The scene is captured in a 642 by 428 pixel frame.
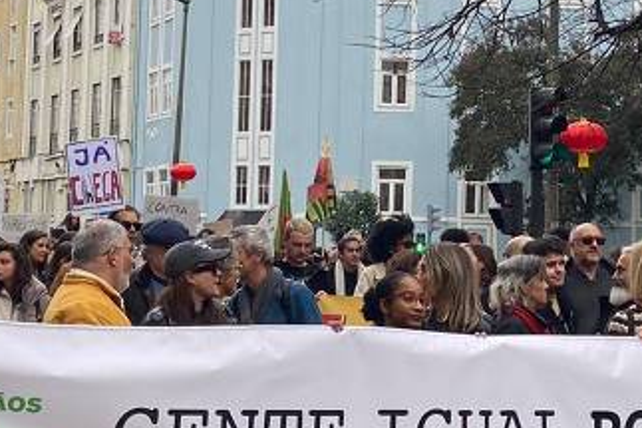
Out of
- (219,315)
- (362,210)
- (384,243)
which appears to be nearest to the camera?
(219,315)

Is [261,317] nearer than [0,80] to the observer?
Yes

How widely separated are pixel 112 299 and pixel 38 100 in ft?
186

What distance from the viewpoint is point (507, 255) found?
967 cm

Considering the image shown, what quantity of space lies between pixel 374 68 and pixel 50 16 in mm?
18216

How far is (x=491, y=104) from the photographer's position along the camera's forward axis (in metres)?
41.0

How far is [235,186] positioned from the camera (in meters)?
48.9

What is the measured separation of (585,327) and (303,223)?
2.58 m

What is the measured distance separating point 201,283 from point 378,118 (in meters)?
41.7

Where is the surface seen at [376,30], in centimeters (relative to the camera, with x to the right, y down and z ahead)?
(179, -587, 4819)

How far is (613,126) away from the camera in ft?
131

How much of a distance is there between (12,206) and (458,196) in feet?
75.7

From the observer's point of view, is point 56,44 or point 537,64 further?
point 56,44

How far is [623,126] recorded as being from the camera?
3998 cm

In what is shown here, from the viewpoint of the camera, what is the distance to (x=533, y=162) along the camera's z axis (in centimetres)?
1509

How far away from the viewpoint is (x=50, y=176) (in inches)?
2305

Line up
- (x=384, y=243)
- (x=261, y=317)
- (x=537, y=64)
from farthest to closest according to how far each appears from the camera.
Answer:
1. (x=537, y=64)
2. (x=384, y=243)
3. (x=261, y=317)

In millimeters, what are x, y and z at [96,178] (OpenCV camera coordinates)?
(-2745, -441, 18600)

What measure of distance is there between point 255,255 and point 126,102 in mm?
46525

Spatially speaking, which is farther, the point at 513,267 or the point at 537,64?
the point at 537,64

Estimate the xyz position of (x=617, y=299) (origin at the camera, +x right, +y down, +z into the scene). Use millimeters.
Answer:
(1283, 370, 6504)

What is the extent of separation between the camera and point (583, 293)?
865cm

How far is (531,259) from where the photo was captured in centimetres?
767
